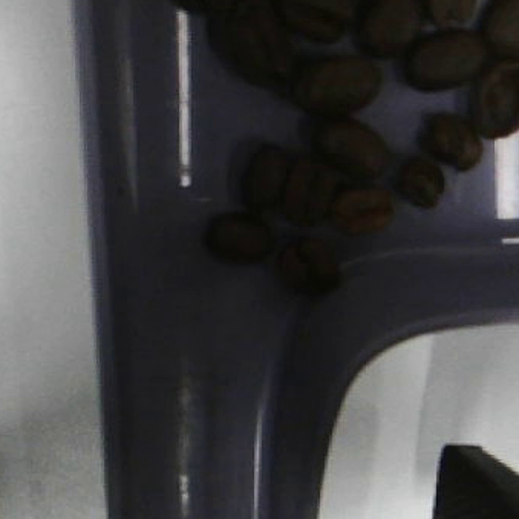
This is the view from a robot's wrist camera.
TCP approach distance the coffee bean:
2 centimetres
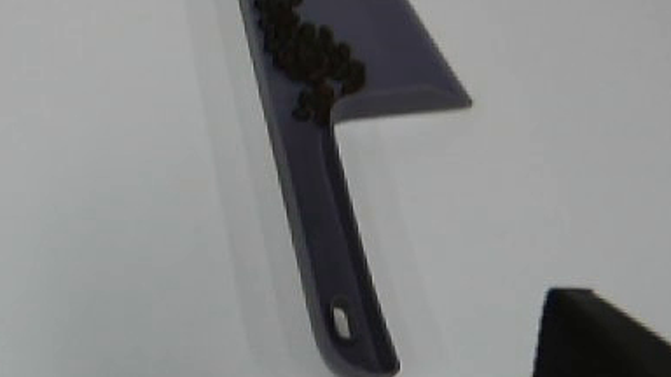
TCP approach distance the dustpan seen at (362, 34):
38 centimetres
